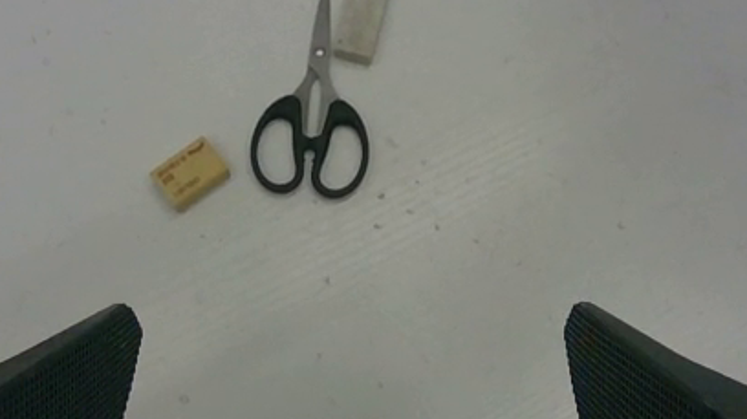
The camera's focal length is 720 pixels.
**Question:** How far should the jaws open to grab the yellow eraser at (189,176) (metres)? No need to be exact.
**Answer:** Approx. 0.03 m.

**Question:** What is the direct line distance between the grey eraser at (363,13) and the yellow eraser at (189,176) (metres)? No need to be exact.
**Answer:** Approx. 0.12 m.

